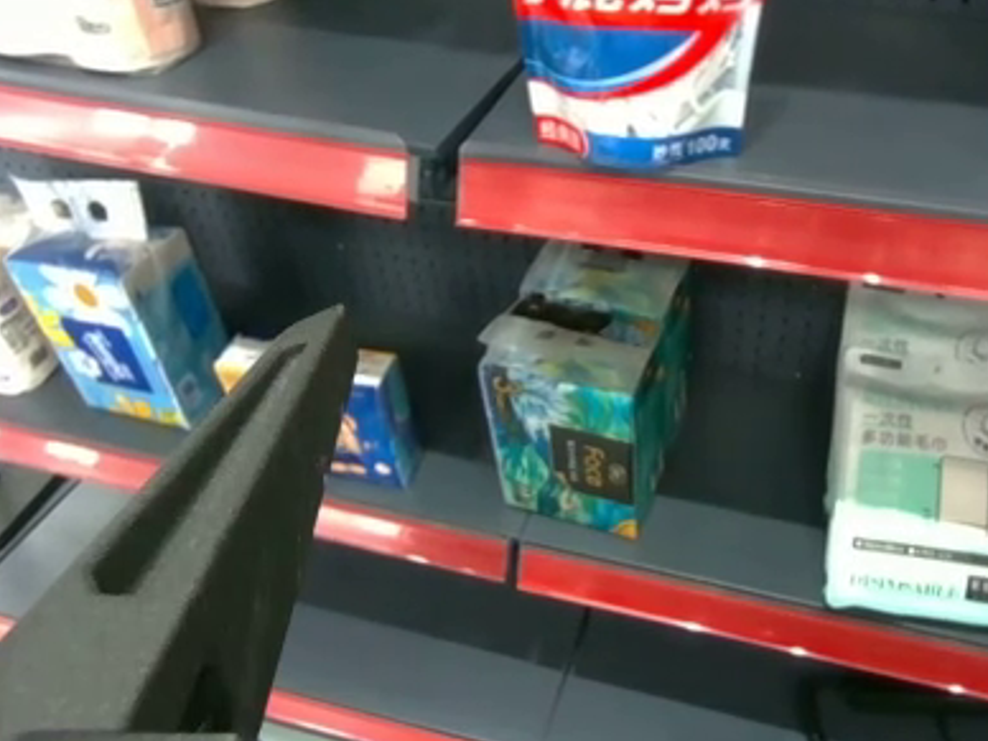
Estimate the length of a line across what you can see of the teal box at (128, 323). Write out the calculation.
Physical span ≈ 15.1 cm
Edges: (61, 360), (201, 283)
Span in the image = √((201 - 61)² + (360 - 283)²) = 160 px
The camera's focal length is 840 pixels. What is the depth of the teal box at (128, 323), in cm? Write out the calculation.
Distance = focal length × physical span / span in the image = 840 × 15.1 / 160 = 79.3 cm
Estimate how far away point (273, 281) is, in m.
0.952
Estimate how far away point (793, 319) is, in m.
0.861
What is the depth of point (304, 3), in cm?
65.6
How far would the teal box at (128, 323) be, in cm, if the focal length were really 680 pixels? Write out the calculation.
Distance = focal length × physical span / span in the image = 680 × 15.1 / 160 = 64.2 cm
